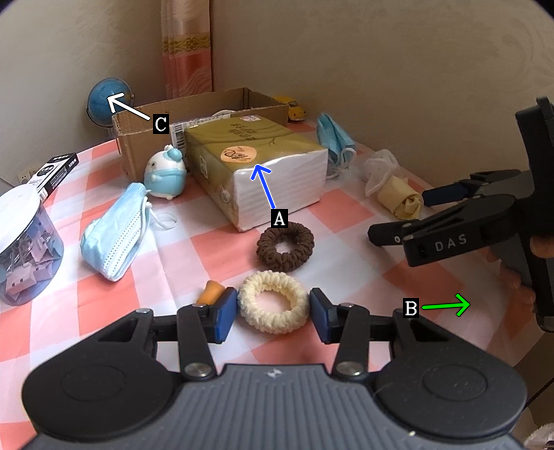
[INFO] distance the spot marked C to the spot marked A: 38.8 inches
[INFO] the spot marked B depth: 6.2 inches
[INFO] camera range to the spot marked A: 7.5 inches
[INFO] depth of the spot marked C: 30.3 inches
